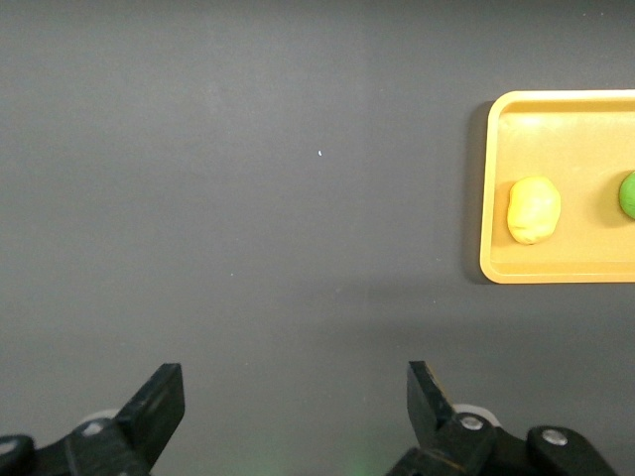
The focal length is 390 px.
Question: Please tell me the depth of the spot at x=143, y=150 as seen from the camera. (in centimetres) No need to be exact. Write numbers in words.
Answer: Fifty-four centimetres

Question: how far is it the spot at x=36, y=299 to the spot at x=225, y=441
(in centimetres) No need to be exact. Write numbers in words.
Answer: Thirty-seven centimetres

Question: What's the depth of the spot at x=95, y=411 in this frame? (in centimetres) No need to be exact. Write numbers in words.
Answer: Sixty-one centimetres

